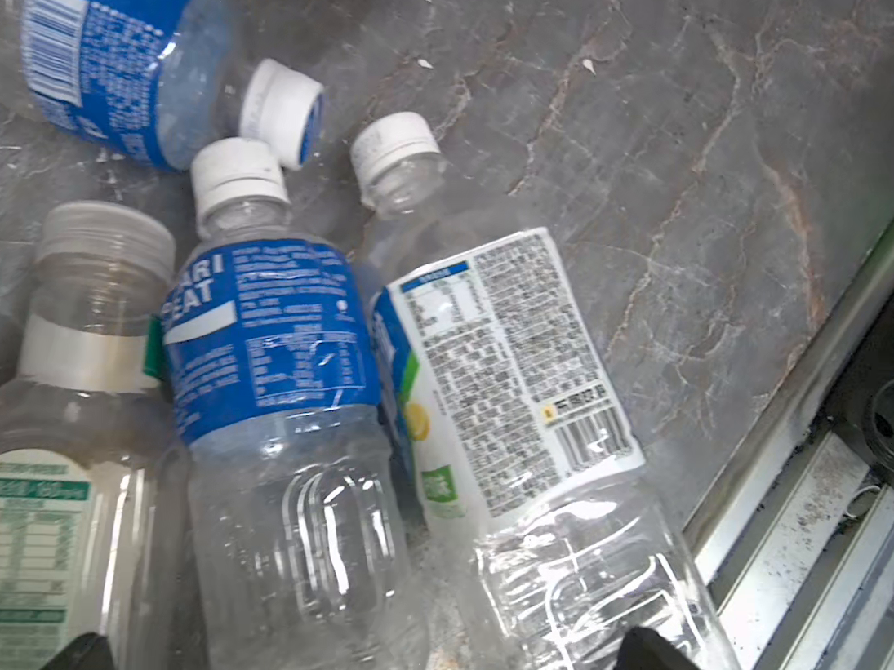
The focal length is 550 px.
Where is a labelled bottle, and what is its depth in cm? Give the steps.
Position in the image: (316, 629)
Edge pixels: (191, 452), (376, 416)
Apparent span = √((376 - 191)² + (452 - 416)²) = 188 px
Physical span ≈ 5.2 cm
Depth = focal length · physical span / apparent span = 550 · 5.2 / 188 = 15.2 cm
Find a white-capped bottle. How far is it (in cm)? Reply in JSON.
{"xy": [60, 493], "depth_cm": 13.8}
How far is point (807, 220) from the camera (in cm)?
25.5
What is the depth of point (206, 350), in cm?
15.0
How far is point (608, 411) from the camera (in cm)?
15.5
